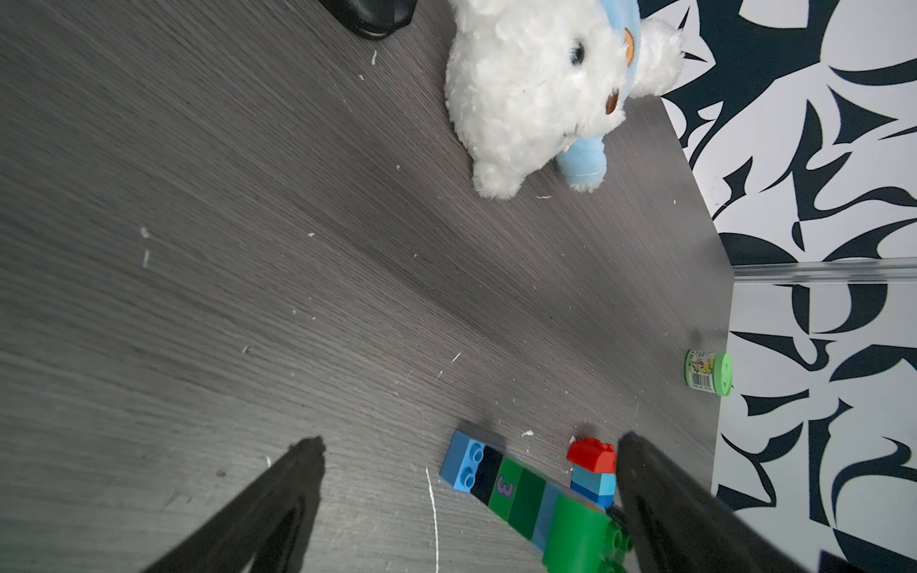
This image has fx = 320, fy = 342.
the green brick near (x=527, y=504) lateral offset from jaws:
1.4 inches right
tool tip to the green brick near (x=527, y=504) along axis:
2.1 inches
the green brick near (x=527, y=504) vert. offset from the gripper axis, wrist cam:
4.6 inches down
fingertip-to-blue brick near (x=466, y=450) distance:
5.9 inches
